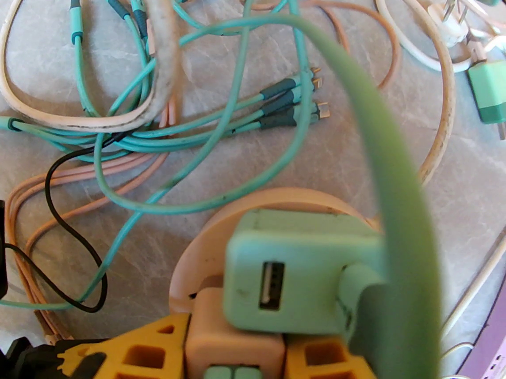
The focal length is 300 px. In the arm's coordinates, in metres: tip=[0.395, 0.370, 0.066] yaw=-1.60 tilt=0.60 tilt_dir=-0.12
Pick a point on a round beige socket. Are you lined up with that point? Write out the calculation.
Round beige socket: pixel (200, 268)
Going straight down, the gripper lands at: (231, 316)
Error right in the image ≈ -0.011 m
Error up in the image ≈ 0.013 m
Image right, in the arm's axes = (cos(yaw), sin(yaw)) = (cos(-1.60), sin(-1.60)) = (-0.029, -1.000)
Image up, in the arm's axes = (-sin(yaw), cos(yaw)) = (1.000, -0.029)
Move = error right × image right + error up × image up = -0.011 × (-0.029, -1.000) + 0.013 × (1.000, -0.029) = (0.013, 0.011) m
Goal = tip + move = (0.395, 0.370) + (0.013, 0.011) = (0.408, 0.381) m
Length of the move = √(0.013² + 0.011²) = 0.017 m
Lined up (within 0.02 m)? 0.017 < 0.02, so yes
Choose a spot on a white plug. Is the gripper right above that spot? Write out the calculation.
White plug: pixel (454, 32)
Going straight down, the gripper lands at: (231, 316)
Error right in the image ≈ 0.153 m
Error up in the image ≈ 0.144 m
Image right, in the arm's axes = (cos(yaw), sin(yaw)) = (cos(-1.60), sin(-1.60)) = (-0.029, -1.000)
Image up, in the arm's axes = (-sin(yaw), cos(yaw)) = (1.000, -0.029)
Move = error right × image right + error up × image up = 0.153 × (-0.029, -1.000) + 0.144 × (1.000, -0.029) = (0.140, -0.157) m
Goal = tip + move = (0.395, 0.370) + (0.140, -0.157) = (0.535, 0.213) m
Length of the move = √(0.140² + (-0.157)²) = 0.210 m
Lined up (within 0.02 m)? 0.210 ≥ 0.02, so no
